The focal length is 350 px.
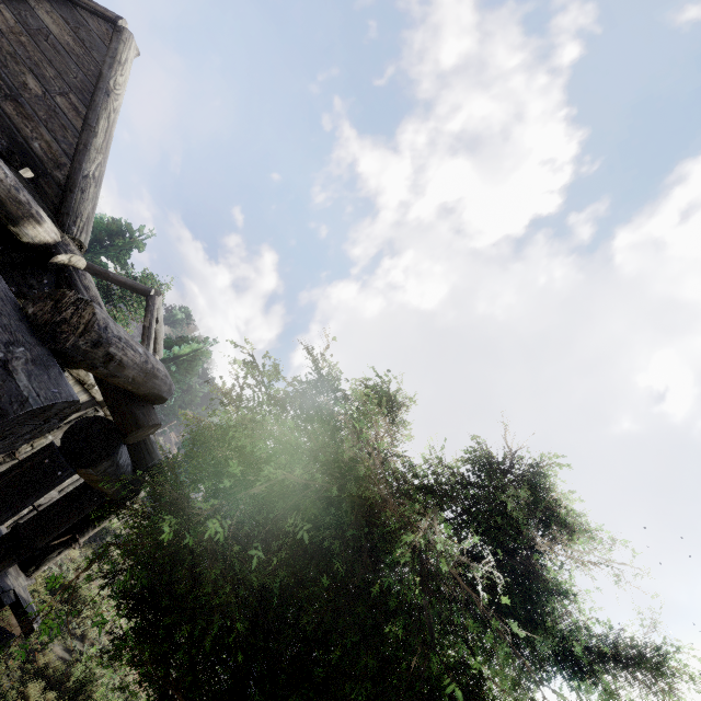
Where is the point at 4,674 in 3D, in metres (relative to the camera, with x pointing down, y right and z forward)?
(6.75, -7.21, 7.31)

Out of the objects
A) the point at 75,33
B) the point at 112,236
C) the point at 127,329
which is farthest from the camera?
the point at 112,236

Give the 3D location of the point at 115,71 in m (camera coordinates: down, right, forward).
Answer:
(-4.93, -4.15, 6.20)

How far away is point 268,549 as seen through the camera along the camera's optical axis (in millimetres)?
3730

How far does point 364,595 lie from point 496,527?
197 centimetres

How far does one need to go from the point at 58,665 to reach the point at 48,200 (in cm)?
1124

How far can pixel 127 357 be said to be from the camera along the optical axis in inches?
119

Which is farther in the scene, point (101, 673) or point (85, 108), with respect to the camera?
point (101, 673)

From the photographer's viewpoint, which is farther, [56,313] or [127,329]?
[127,329]

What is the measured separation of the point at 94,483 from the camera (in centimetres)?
470

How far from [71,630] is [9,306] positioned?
43.7 feet

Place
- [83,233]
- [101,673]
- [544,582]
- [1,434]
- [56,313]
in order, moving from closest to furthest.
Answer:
[1,434] → [56,313] → [544,582] → [83,233] → [101,673]

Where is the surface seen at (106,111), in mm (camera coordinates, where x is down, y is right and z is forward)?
(-3950, -4022, 5785)

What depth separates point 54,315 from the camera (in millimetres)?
2299

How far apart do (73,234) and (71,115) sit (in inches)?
93.8

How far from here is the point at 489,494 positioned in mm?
5109

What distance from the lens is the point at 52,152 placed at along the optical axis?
16.8 feet

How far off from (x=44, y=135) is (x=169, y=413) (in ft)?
149

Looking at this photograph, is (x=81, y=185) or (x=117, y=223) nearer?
(x=81, y=185)

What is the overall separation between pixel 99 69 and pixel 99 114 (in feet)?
4.06

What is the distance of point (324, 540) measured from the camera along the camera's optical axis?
294 cm

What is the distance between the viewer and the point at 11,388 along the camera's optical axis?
1893 mm

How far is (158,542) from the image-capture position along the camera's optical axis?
9.96 ft
